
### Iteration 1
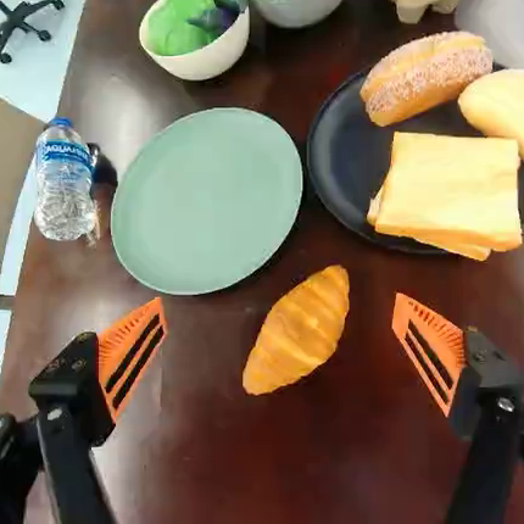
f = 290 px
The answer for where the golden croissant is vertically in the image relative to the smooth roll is down.
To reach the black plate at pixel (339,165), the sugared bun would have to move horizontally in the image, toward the left.
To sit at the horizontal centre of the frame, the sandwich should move left.
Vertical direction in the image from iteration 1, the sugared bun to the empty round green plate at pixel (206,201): down.

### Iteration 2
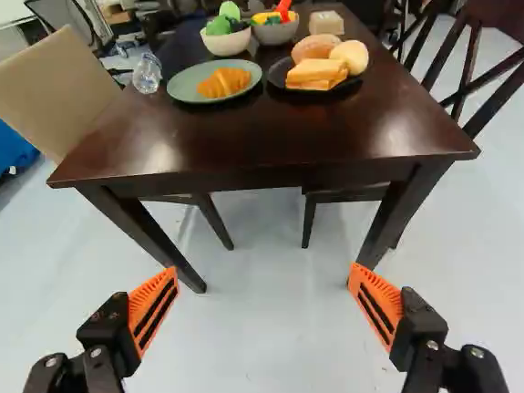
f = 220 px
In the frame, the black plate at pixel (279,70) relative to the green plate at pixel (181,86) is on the right.
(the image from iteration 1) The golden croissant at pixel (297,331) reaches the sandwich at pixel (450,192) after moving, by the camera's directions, 0.136 meters right, 0.122 meters up and 0.006 meters forward.
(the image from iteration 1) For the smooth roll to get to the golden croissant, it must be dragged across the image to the left.
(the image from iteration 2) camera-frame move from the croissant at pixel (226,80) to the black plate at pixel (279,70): 0.132 meters right, 0.075 meters up and 0.071 meters forward
